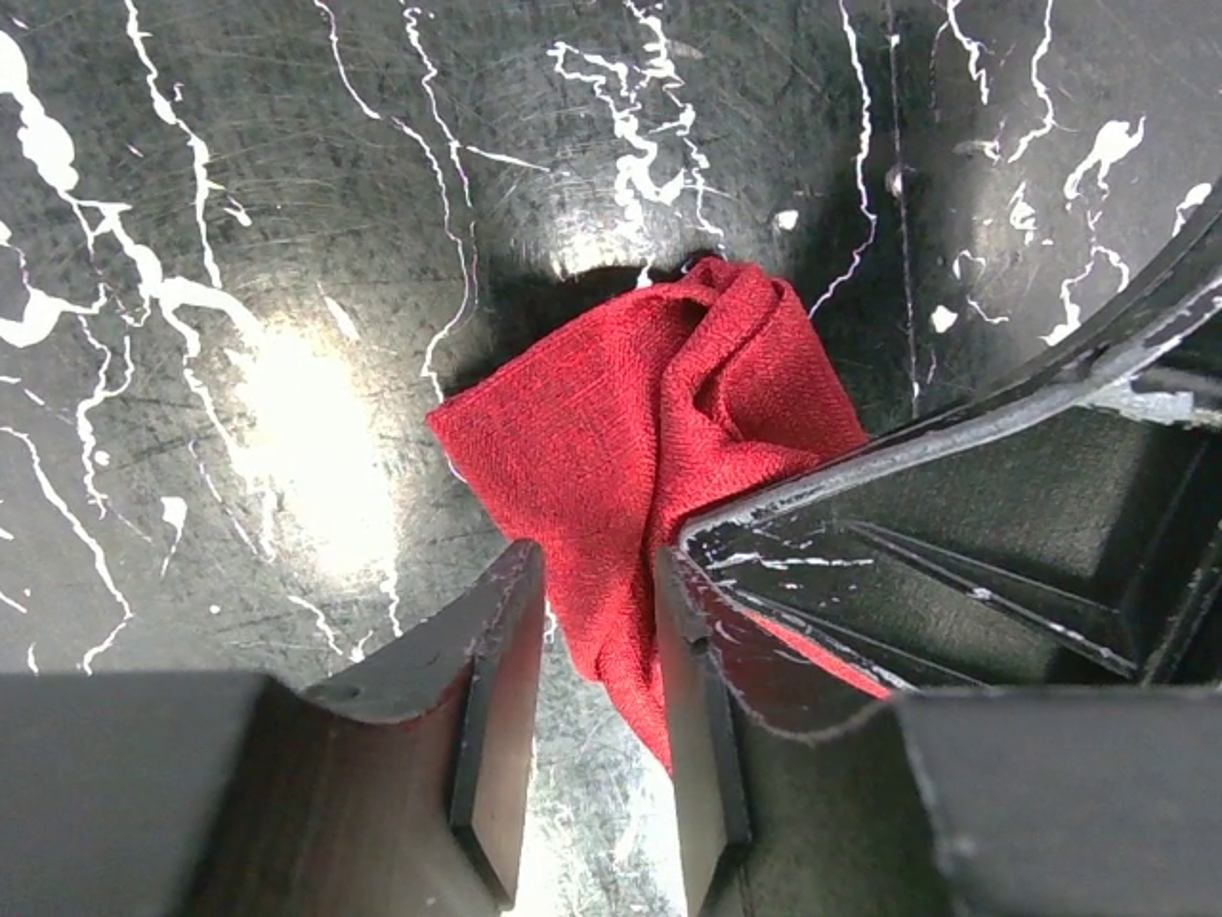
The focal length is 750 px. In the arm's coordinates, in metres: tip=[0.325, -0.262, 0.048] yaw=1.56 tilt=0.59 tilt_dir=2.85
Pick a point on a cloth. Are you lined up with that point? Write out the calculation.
Cloth: at (694, 392)
Going straight down, the gripper lands at: (597, 545)
Gap right in the picture ≈ 0.019 m
Gap up in the picture ≈ 0.032 m
Picture right, in the arm's axes = (cos(yaw), sin(yaw)) = (cos(1.56), sin(1.56)) = (0.011, 1.000)
Picture up, in the arm's axes = (-sin(yaw), cos(yaw)) = (-1.000, 0.011)
Move = gap right * picture right + gap up * picture up = 0.019 * (0.011, 1.000) + 0.032 * (-1.000, 0.011) = (-0.032, 0.019) m
Goal = tip + move = (0.325, -0.262) + (-0.032, 0.019) = (0.293, -0.243) m
Length of the move = sqrt((-0.032)^2 + 0.019^2) = 0.037 m
Lined up (within 0.02 m)? 0.037 >= 0.02, so no
